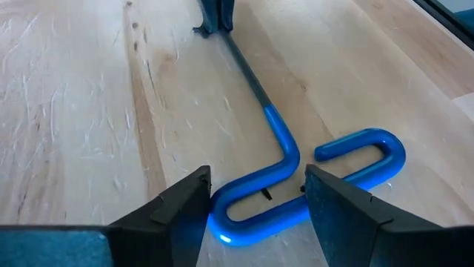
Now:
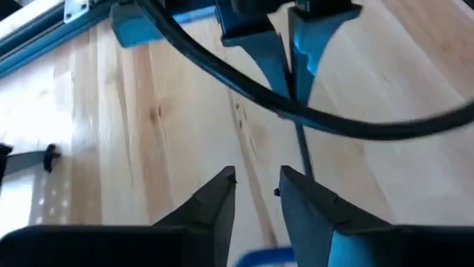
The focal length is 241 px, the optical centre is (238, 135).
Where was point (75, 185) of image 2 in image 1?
out of view
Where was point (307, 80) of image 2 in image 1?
moved
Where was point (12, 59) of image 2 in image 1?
out of view
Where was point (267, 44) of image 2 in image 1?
moved
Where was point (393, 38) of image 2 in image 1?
out of view
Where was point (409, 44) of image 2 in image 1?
out of view
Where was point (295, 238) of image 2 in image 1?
on the gripper
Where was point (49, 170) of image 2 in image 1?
out of view
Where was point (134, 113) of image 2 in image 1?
out of view
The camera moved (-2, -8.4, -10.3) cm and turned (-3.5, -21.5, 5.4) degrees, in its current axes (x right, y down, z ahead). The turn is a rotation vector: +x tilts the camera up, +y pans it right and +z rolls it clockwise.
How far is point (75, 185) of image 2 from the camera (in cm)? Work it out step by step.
Match in image 1: out of view, so can't triangulate
Estimated depth: about 28.9 cm
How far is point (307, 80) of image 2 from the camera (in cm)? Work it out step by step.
Match in image 1: it moved, so can't triangulate
Estimated depth: about 15.5 cm
